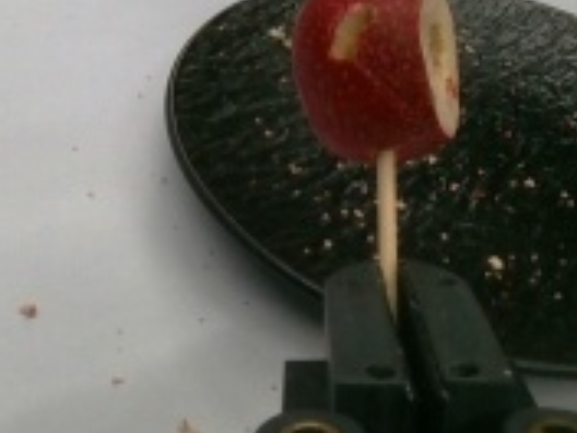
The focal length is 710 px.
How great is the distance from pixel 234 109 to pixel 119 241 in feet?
0.192

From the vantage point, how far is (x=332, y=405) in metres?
0.077

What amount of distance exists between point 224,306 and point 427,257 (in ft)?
0.196

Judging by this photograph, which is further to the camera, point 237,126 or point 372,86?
point 237,126

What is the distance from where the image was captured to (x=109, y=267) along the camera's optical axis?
201 millimetres

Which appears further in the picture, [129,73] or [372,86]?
[129,73]

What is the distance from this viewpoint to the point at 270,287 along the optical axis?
20.2 centimetres

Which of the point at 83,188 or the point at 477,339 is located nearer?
the point at 477,339

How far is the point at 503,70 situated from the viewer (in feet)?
0.955

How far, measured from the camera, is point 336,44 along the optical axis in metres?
0.087

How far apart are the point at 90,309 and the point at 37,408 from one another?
0.032 metres

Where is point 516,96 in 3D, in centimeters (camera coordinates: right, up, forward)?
(8.9, 4.6, 28.0)

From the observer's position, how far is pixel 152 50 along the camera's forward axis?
11.37 inches

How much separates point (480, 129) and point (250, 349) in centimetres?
12.8

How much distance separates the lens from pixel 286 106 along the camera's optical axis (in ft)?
0.813

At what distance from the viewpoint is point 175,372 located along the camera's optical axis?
0.177 metres

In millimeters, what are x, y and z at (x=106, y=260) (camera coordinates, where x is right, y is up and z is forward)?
(-51, -13, 202)
